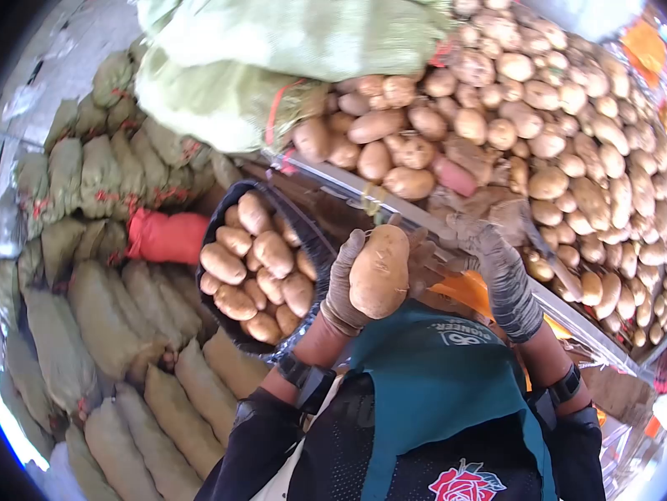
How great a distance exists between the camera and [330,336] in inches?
13.22

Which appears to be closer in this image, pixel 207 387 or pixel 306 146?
pixel 306 146

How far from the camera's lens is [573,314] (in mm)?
323

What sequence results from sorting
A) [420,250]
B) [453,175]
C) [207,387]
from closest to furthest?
1. [420,250]
2. [453,175]
3. [207,387]

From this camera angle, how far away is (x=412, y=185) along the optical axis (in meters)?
0.41

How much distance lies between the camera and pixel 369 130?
0.41 metres

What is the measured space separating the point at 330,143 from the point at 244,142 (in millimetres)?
166

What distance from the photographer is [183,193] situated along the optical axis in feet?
4.64

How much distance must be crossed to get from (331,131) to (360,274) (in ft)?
1.00

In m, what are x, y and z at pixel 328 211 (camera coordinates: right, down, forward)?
(-0.023, -0.166, 1.075)

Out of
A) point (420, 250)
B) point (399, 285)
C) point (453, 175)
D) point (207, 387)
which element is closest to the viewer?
point (399, 285)

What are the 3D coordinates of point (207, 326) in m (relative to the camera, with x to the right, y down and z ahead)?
(-0.747, 0.436, 1.324)

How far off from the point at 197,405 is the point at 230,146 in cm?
110.6

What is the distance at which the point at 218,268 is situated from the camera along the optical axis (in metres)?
0.61

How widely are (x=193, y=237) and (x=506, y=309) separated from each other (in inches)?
53.59

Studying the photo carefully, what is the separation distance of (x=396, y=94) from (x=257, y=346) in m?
0.69

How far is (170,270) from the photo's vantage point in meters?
1.58

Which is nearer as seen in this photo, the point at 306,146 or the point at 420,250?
the point at 420,250

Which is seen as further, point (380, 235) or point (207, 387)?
point (207, 387)

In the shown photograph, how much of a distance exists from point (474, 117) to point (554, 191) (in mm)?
204

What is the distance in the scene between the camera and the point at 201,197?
149.5 cm

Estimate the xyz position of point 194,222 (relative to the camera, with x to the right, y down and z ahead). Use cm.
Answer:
(-77.3, -15.7, 126.8)

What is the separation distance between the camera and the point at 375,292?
27.7 centimetres
